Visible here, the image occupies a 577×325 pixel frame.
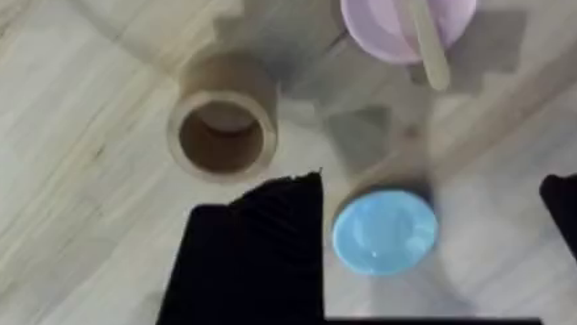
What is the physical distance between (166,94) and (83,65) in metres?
0.049

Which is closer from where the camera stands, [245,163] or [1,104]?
[245,163]

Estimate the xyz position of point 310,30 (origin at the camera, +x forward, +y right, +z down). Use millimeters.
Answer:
(284, 14, -79)

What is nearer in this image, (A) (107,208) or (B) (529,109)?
(B) (529,109)

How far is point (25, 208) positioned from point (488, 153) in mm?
323

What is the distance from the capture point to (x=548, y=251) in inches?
15.04

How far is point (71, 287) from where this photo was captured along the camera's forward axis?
38.0 centimetres

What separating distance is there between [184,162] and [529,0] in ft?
0.734

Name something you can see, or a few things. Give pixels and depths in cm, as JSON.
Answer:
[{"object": "light-blue plate", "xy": [384, 232], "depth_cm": 35.9}, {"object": "brown container", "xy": [225, 133], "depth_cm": 30.4}, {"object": "wooden spoon", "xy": [414, 1], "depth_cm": 27.1}]

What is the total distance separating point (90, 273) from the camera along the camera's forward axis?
1.223ft

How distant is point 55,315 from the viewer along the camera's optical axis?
1.290 feet

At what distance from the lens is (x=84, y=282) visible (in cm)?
37.7

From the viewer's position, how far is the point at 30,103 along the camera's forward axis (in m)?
0.303

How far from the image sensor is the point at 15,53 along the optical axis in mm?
287

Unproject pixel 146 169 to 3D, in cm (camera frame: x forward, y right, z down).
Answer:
(32.9, -9.4, 0.4)

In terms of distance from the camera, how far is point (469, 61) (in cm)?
29.6

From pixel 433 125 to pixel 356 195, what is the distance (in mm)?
74

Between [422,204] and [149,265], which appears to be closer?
[422,204]
